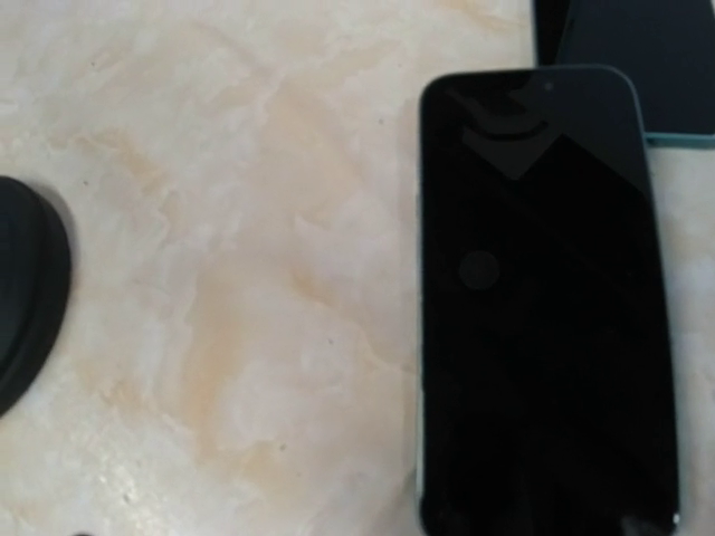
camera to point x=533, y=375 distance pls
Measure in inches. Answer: roughly 5.8 inches
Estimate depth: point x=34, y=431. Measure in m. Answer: roughly 0.184 metres
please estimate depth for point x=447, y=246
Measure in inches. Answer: roughly 6.5 inches
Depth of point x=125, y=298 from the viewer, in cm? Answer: roughly 19.7 centimetres
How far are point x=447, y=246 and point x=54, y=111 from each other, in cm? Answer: roughly 19.8 centimetres
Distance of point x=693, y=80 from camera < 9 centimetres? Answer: nope
